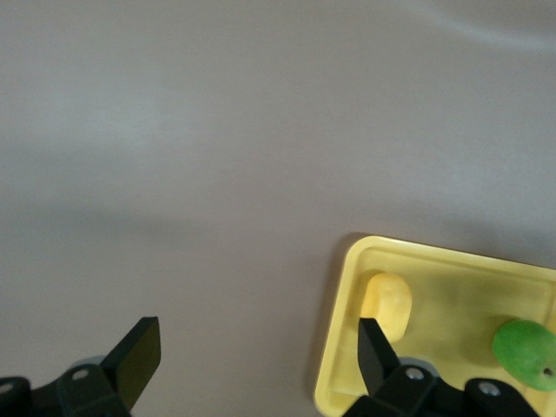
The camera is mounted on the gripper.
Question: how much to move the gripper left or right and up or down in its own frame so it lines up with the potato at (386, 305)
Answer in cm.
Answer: right 14.6 centimeters; down 8.2 centimeters

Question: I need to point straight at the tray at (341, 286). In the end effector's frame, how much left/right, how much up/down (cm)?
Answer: right 9.2 centimeters; down 6.3 centimeters

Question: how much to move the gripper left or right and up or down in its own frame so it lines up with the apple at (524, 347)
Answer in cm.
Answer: right 30.4 centimeters; down 12.2 centimeters

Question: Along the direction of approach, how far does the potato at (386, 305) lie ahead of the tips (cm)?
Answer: 26.4 centimeters

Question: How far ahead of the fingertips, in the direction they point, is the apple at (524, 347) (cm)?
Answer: 22.9 centimeters

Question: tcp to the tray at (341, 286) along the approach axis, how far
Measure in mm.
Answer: 286 millimeters

